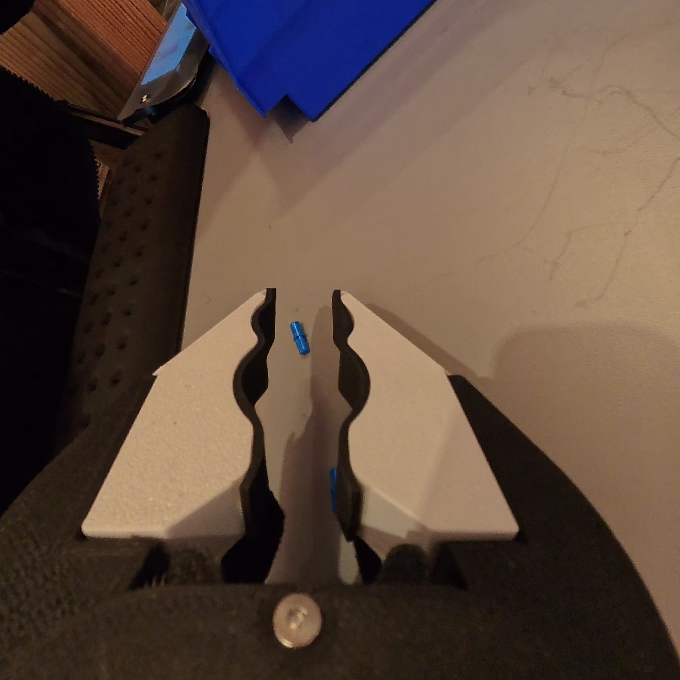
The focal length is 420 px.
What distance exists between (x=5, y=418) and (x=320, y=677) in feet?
0.860

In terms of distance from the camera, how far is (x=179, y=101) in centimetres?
34.6

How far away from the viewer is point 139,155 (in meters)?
0.309

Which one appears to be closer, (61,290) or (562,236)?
(562,236)

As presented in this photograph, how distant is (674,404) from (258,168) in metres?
0.232

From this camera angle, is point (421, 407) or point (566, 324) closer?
point (421, 407)

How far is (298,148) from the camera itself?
241 mm

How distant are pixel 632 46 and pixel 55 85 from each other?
0.654 metres

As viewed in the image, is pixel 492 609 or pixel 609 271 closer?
pixel 492 609

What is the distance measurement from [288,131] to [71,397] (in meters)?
0.211

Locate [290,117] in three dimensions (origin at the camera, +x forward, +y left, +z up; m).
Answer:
(0.255, 0.033, 0.139)

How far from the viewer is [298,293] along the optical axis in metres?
0.203

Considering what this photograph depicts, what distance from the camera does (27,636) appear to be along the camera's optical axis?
4.8cm

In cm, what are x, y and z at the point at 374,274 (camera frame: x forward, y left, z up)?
(18.4, -1.4, 2.9)

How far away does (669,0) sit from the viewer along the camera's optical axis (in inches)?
6.16

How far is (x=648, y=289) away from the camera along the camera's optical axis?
5.17 inches

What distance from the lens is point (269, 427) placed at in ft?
0.608
